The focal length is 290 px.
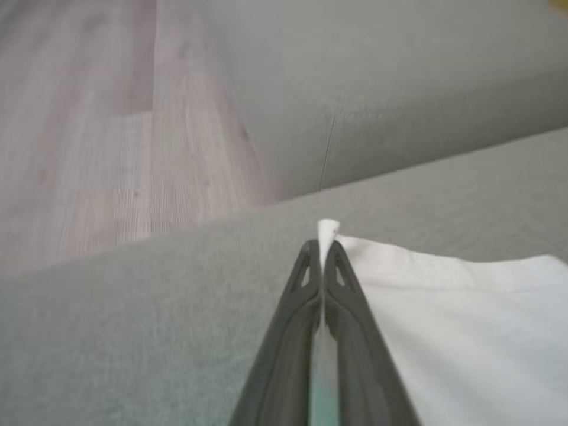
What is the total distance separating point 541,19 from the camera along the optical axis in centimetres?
38.6

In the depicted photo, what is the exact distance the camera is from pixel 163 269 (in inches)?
6.57

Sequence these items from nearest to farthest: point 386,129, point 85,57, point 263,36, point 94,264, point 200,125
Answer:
point 94,264 < point 386,129 < point 263,36 < point 200,125 < point 85,57

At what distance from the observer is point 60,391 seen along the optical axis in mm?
127

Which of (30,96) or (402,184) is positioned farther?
(30,96)

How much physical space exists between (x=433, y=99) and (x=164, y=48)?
1.140 metres

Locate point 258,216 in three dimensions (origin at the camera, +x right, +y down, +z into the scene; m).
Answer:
(-0.016, 0.003, 0.188)

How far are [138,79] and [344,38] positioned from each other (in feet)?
2.909

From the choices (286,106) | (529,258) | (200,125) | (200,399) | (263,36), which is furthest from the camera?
(200,125)

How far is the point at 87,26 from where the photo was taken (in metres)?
1.311

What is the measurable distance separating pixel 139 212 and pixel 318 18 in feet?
1.705

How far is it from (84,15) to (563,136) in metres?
1.826

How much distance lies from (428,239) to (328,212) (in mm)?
62

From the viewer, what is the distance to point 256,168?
2.363ft

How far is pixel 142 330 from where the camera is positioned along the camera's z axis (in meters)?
0.141

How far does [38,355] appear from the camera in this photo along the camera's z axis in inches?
5.52

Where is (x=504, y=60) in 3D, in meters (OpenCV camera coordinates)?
(0.276, -0.194, 0.330)

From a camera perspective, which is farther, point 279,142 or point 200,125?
point 200,125

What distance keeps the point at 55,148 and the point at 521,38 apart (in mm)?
1027

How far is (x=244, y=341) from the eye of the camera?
5.11 inches

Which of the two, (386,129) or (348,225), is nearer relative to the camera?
(348,225)

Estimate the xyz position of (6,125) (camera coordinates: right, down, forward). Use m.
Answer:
(-0.794, -0.252, 0.899)

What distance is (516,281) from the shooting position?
129mm
